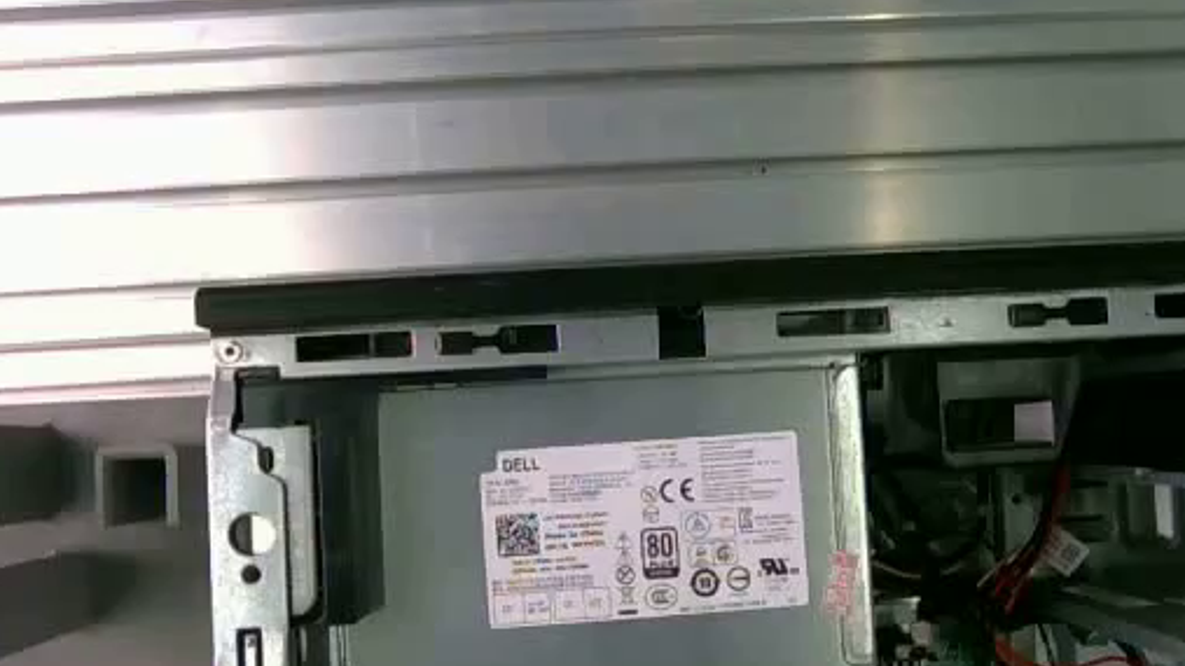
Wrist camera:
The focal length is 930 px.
How wide does the hand have to open to take the white sticker at (664, 526)? Tell me briefly.
The white sticker at (664, 526): about 42 mm.
real length of the white sticker at (664, 526)? Answer in a sentence.
It's 76 mm long.
